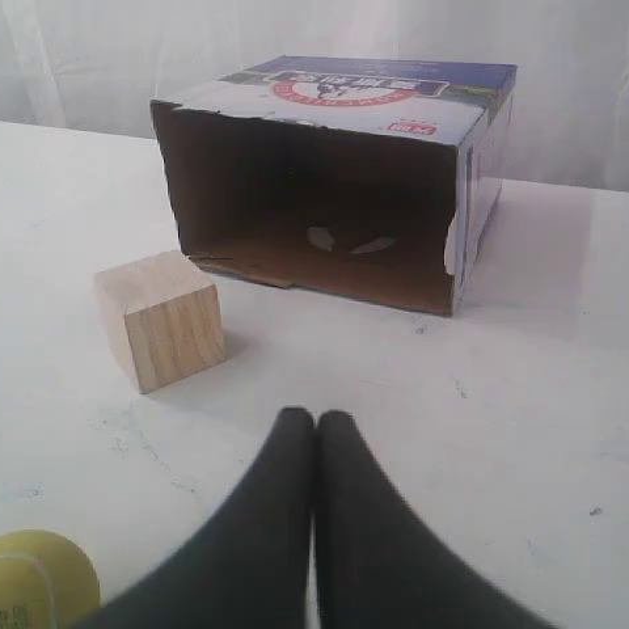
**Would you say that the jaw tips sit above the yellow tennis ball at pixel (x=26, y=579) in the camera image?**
yes

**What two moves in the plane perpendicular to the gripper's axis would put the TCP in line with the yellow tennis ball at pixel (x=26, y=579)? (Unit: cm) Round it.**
left by 10 centimetres, down by 11 centimetres

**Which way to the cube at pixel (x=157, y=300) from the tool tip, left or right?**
left

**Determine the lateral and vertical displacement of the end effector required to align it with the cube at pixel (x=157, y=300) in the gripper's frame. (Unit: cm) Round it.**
left by 9 centimetres, down by 7 centimetres

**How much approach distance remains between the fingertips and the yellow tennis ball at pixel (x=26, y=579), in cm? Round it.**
9 centimetres

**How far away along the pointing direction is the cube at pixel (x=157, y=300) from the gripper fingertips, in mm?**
260 millimetres

